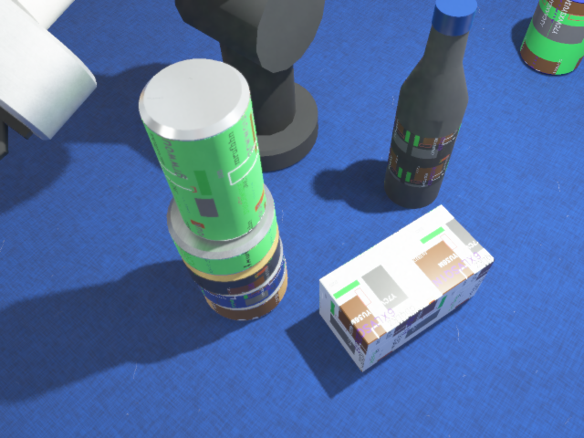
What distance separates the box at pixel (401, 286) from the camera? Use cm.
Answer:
Roughly 44.5 cm
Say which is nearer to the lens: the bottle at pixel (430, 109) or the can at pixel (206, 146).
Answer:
The can
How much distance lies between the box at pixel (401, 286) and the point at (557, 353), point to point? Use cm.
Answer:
Roughly 16.8 cm
